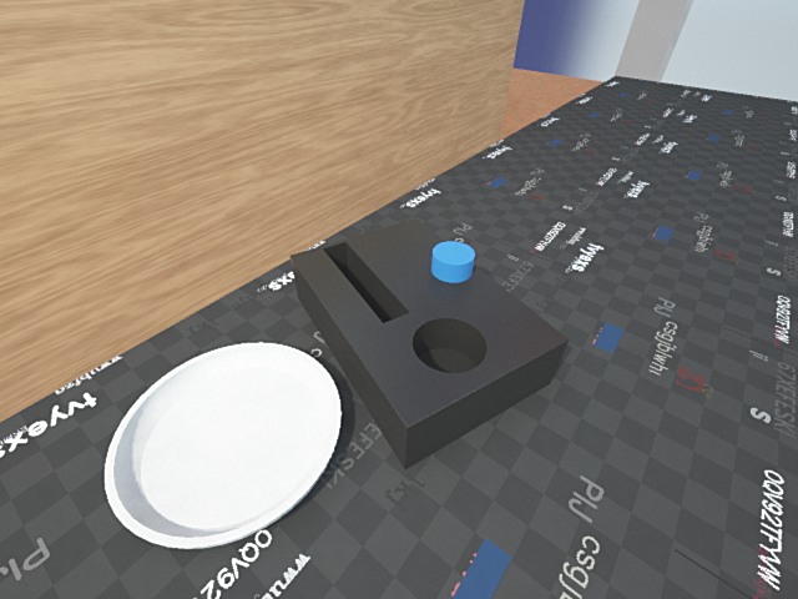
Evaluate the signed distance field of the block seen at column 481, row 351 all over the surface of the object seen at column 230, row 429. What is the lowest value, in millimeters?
15 millimeters
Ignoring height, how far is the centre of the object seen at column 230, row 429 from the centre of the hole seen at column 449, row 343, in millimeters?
150 millimeters
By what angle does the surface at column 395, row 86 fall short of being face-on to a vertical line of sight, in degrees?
90°
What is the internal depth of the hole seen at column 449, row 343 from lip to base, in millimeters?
33 millimeters
